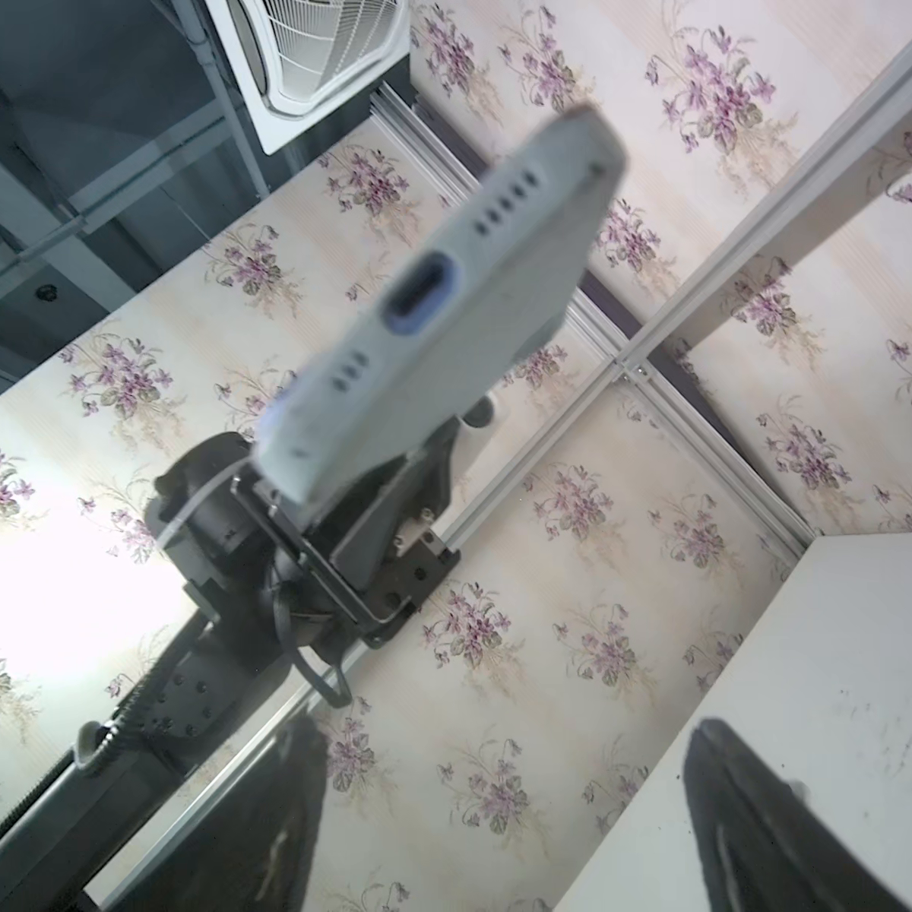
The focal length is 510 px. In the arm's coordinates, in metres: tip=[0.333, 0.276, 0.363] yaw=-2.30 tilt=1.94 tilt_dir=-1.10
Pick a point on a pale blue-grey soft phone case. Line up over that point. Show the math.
Pale blue-grey soft phone case: pixel (512, 236)
Spot straight below the gripper: below the image
Offset right in the image ≈ 0.054 m
Offset up in the image ≈ -0.030 m (measured parallel to the ground, though from here the point appears above the landing spot)
Image right, in the arm's axes = (cos(yaw), sin(yaw)) = (cos(-2.30), sin(-2.30)) = (-0.666, -0.746)
Image up, in the arm's axes = (-sin(yaw), cos(yaw)) = (0.746, -0.666)
Move = offset right * image right + offset up * image up = 0.054 * (-0.666, -0.746) + (-0.030) * (0.746, -0.666) = (-0.058, -0.020) m
Target = tip + move = (0.333, 0.276) + (-0.058, -0.020) = (0.275, 0.256) m
Length of the move = sqrt((-0.058)^2 + (-0.020)^2) = 0.061 m
Lined up already (within 0.02 m)? 0.061 >= 0.02, so no
